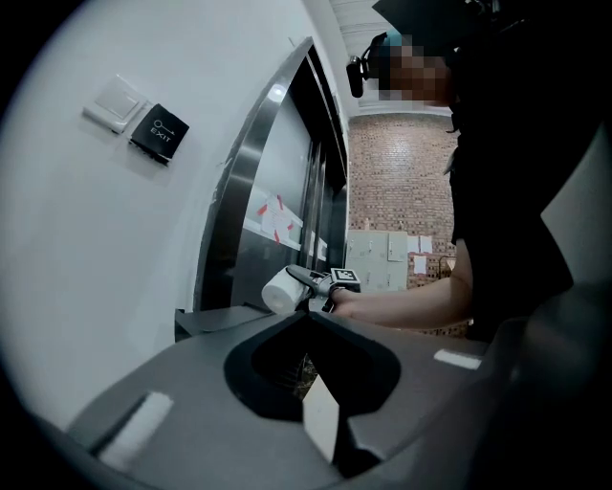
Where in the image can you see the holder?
(207, 322)

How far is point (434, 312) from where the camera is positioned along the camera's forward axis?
0.172 meters

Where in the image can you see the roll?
[280,288]
